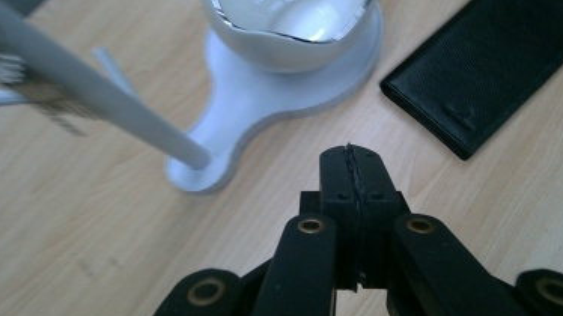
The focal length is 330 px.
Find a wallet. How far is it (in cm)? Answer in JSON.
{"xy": [480, 66], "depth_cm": 26.0}
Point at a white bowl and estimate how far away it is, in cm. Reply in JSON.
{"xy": [285, 17], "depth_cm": 30.1}
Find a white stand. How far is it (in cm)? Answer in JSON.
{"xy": [258, 98], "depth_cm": 28.4}
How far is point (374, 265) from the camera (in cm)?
8.1
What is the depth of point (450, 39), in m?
0.270
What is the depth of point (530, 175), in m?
0.242
